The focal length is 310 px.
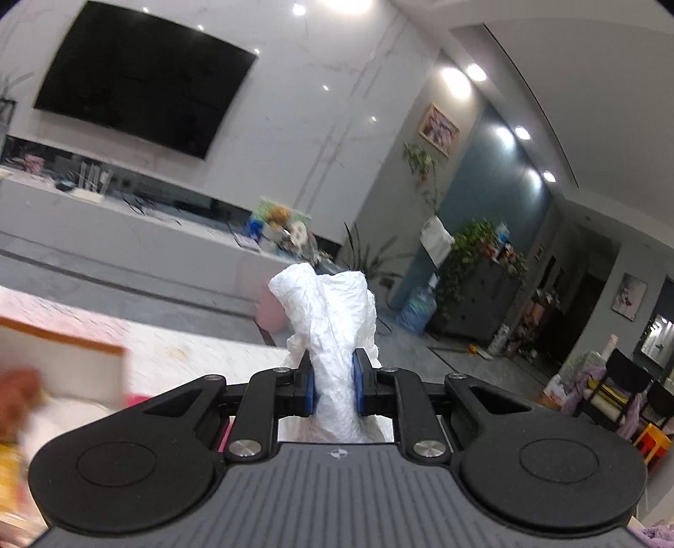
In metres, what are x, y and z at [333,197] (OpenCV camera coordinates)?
(-0.029, -0.599, 2.173)

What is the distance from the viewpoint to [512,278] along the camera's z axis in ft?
10.887

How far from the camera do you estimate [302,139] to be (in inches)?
73.90

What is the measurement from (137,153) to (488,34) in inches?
105.31

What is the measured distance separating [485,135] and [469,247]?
113.6 centimetres

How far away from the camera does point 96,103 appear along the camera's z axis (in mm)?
1097

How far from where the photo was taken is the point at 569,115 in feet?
6.609

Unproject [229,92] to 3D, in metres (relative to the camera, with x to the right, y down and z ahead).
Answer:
(-0.595, -1.053, 1.444)

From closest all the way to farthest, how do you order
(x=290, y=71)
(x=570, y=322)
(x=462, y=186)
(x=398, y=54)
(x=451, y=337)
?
(x=290, y=71) → (x=398, y=54) → (x=462, y=186) → (x=451, y=337) → (x=570, y=322)

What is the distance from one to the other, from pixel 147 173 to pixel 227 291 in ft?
2.856

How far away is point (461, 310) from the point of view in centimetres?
304.2

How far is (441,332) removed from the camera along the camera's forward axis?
311.6cm

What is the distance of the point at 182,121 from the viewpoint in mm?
1401

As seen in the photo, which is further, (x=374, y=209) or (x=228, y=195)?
(x=374, y=209)

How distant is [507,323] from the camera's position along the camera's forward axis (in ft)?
14.307

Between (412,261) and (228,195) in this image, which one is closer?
(228,195)

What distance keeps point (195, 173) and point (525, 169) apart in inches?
136.17
